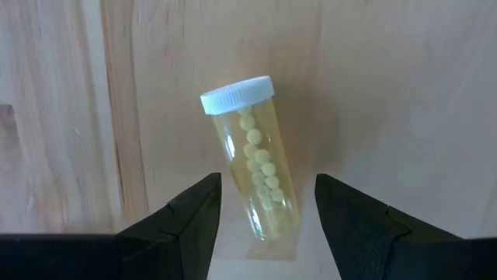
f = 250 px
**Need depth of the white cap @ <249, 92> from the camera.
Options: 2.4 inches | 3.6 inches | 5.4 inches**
3.6 inches

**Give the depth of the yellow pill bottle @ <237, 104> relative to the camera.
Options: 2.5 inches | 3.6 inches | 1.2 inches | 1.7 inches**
3.6 inches

